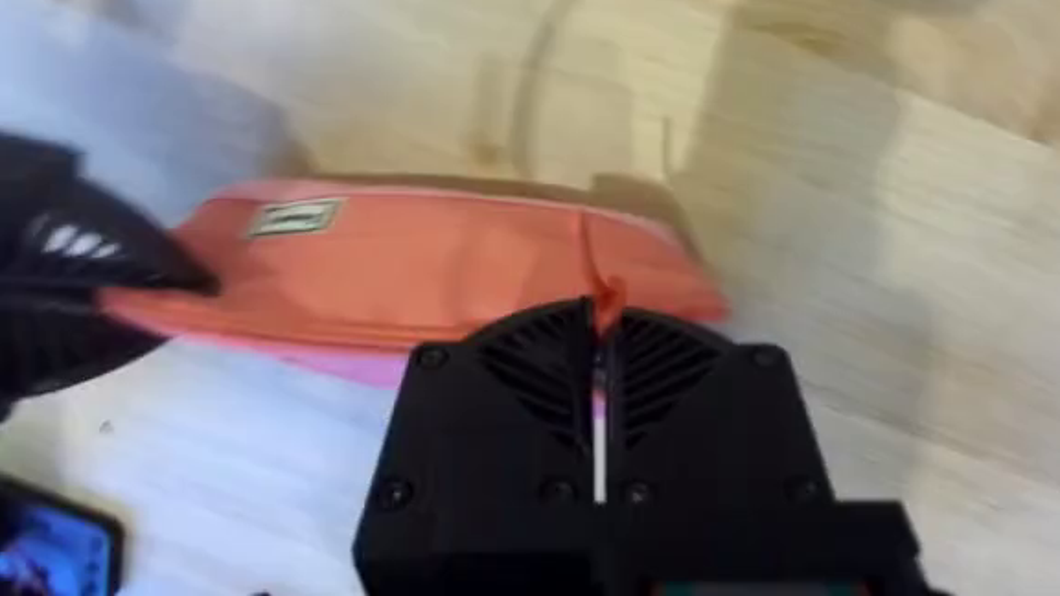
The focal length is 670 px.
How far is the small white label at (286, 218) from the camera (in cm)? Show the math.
Real size ≈ 3.3 cm
Edges: (255, 221), (334, 214)
Size in the image = √((334 - 255)² + (221 - 214)²) = 79 px
Distance = focal length × real size / size in the image = 670 × 3.3 / 79 = 28.0 cm
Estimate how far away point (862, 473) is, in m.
0.324
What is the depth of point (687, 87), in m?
0.270
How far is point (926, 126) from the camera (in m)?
0.264
